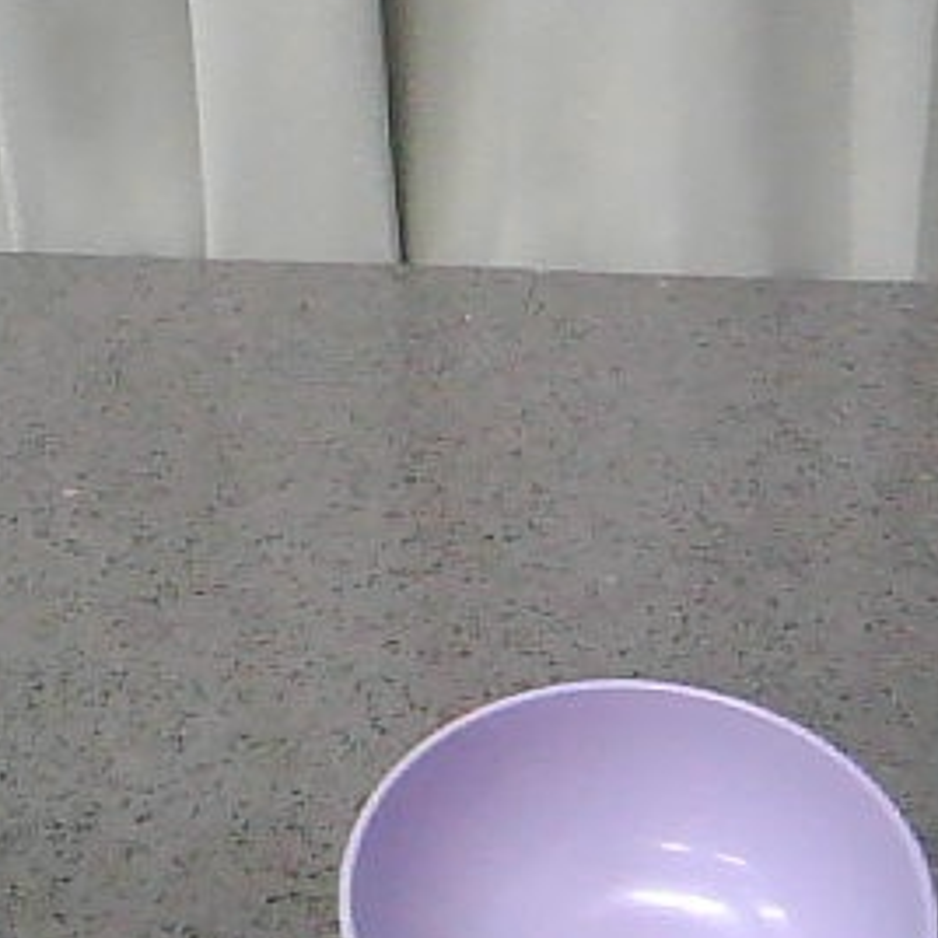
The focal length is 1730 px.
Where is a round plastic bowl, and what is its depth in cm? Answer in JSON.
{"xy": [642, 918], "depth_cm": 43.6}
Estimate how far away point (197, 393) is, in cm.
72.2
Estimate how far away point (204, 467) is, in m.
0.67
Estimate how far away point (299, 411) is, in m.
0.70
